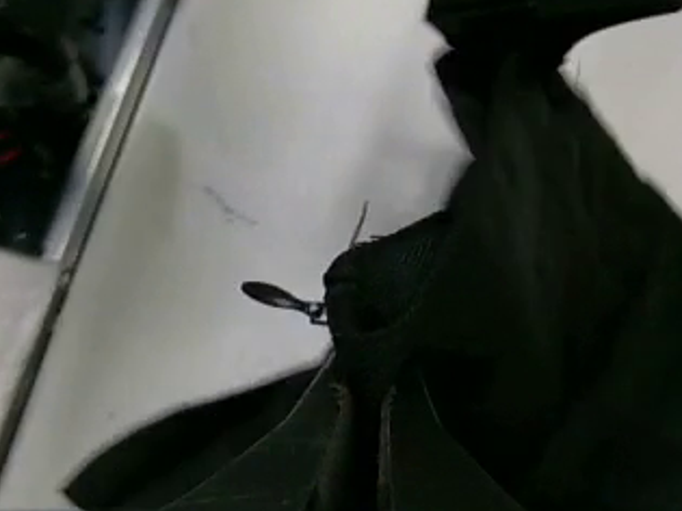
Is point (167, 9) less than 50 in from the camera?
yep
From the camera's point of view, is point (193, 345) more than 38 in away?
nope
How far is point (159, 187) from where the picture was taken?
about 21.1 in
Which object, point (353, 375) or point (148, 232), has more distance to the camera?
point (148, 232)
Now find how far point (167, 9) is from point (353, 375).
about 19.3 in
